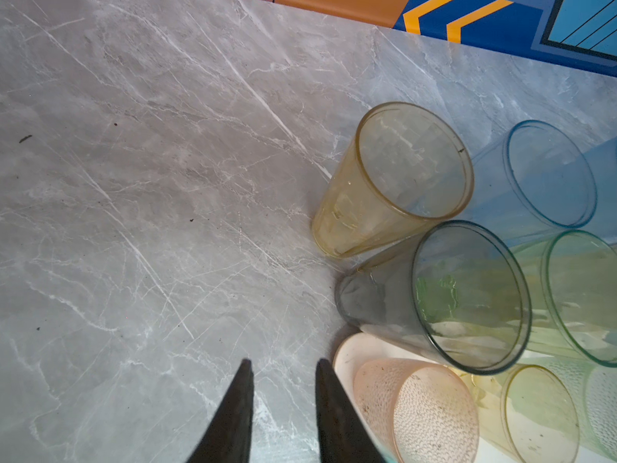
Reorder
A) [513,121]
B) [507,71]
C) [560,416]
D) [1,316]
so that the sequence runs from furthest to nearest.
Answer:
1. [507,71]
2. [513,121]
3. [560,416]
4. [1,316]

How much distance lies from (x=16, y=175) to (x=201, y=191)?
16.6 centimetres

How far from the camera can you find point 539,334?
0.19 m

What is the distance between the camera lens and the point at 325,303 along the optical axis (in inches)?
10.99

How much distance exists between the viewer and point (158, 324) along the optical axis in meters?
0.23

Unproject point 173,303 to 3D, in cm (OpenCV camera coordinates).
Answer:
(-12.7, 6.3, 23.5)

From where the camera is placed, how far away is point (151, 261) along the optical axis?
9.33 inches

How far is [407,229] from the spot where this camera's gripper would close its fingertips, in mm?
119

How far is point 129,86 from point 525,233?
1.307ft

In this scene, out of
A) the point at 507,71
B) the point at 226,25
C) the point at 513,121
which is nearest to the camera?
the point at 226,25

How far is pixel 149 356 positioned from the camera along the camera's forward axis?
220 mm

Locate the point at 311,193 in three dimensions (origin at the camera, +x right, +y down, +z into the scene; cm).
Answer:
(0.2, -4.2, 30.5)

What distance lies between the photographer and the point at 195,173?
269 mm

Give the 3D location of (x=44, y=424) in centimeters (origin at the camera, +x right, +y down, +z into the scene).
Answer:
(-20.7, 14.2, 18.8)

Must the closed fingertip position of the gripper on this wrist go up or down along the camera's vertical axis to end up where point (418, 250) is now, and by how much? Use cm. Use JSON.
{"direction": "up", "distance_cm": 3.9}

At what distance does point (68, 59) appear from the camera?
0.840ft

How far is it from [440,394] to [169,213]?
11.52 inches

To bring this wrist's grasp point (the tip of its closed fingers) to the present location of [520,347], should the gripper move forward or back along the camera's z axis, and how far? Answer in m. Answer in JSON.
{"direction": "forward", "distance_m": 0.069}

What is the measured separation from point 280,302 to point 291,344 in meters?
0.04

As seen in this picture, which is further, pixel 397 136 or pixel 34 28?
pixel 34 28

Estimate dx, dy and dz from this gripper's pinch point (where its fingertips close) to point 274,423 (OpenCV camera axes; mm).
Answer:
(-23, 115, 144)

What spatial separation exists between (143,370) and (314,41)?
420 millimetres

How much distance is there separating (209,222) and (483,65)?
0.51 m

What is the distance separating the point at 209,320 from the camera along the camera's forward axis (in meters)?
0.24

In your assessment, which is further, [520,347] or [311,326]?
[311,326]

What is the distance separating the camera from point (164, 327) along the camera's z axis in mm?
228
